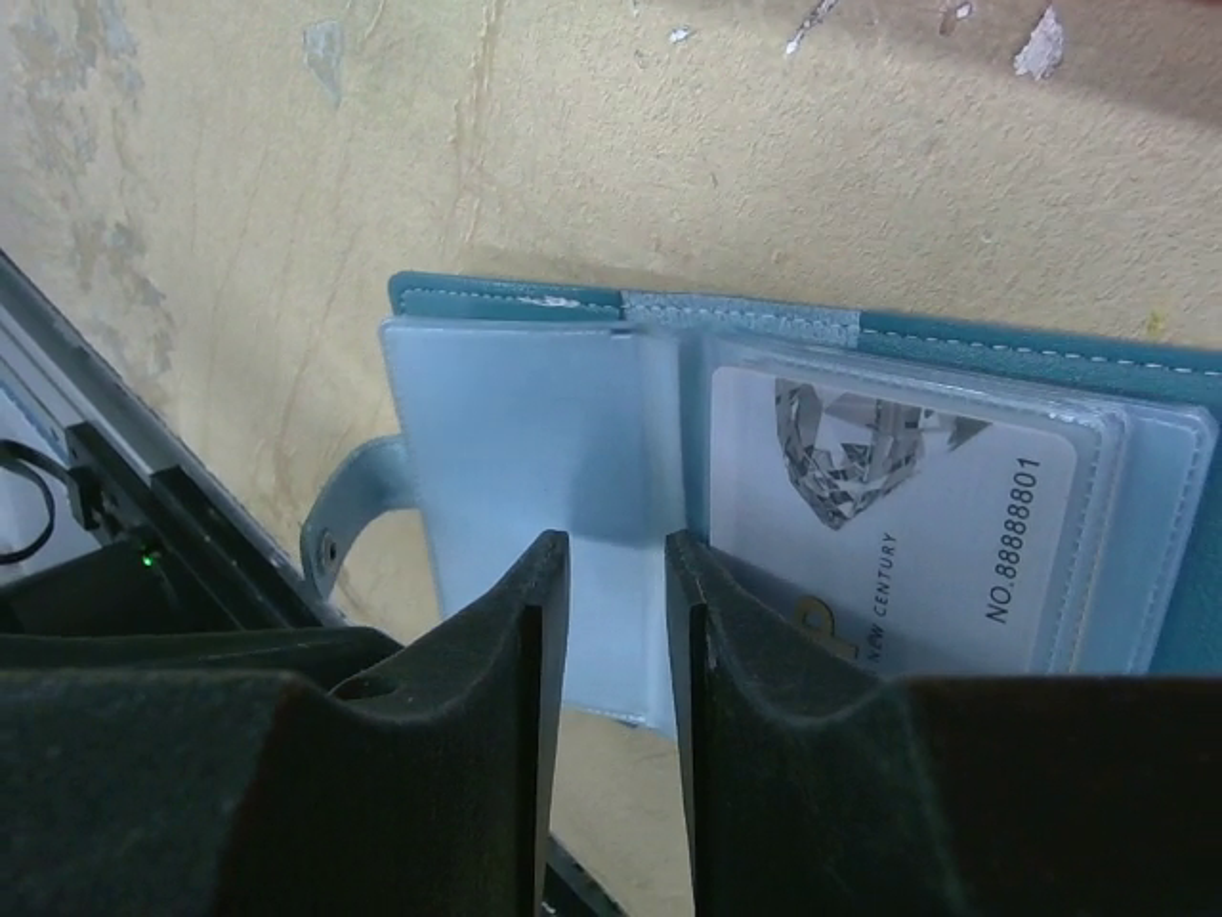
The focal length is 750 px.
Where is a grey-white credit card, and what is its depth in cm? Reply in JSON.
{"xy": [902, 524], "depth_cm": 10.8}
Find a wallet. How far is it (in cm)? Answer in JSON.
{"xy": [965, 497], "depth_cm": 10.0}
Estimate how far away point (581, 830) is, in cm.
22.1
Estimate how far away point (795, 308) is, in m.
0.120
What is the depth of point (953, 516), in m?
0.102
